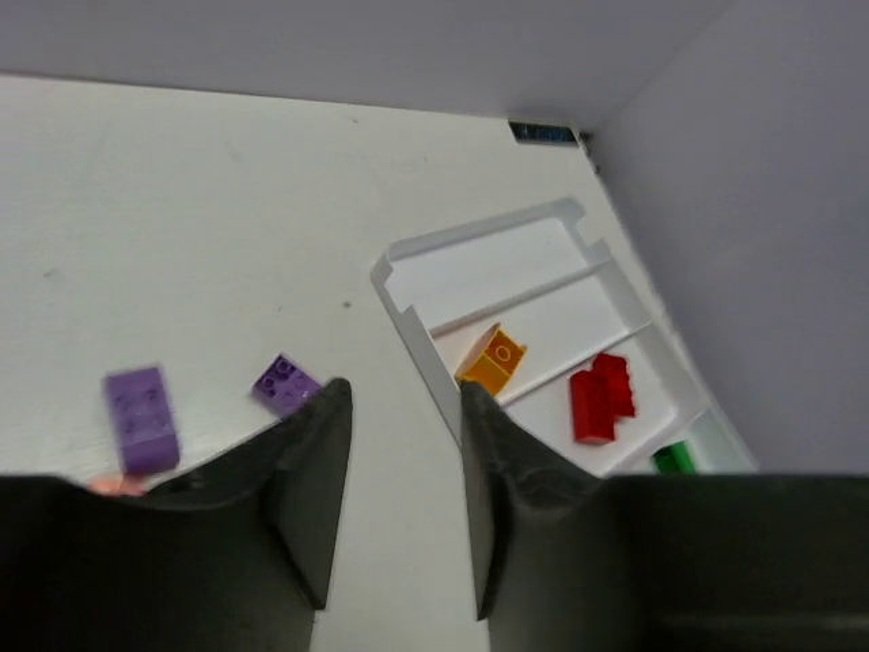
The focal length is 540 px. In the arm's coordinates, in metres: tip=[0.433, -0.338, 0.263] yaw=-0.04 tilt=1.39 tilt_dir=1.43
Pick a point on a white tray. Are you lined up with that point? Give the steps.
White tray: pixel (520, 270)
Going straight down, the gripper lands at: (245, 513)
Gap right in the image ≈ 0.226 m
Gap up in the image ≈ 0.246 m
Image right, in the arm's axes = (cos(yaw), sin(yaw)) = (cos(-0.04), sin(-0.04)) = (0.999, -0.040)
Image up, in the arm's axes = (-sin(yaw), cos(yaw)) = (0.040, 0.999)
Move = gap right × image right + gap up × image up = 0.226 × (0.999, -0.040) + 0.246 × (0.040, 0.999) = (0.236, 0.237) m
New position = tip + move = (0.433, -0.338) + (0.236, 0.237) = (0.669, -0.101) m
Length of the move = √(0.236² + 0.237²) = 0.334 m
Lined up (within 0.02 m)? 0.334 ≥ 0.02, so no
